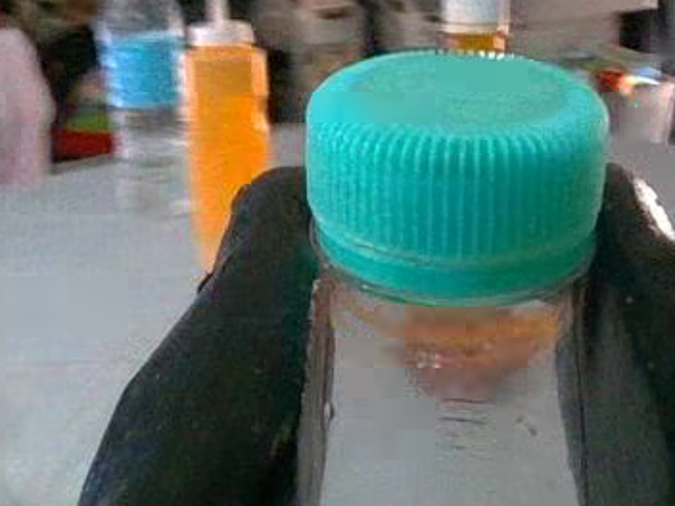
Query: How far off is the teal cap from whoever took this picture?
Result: 64 mm.
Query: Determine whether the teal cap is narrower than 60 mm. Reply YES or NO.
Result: YES.
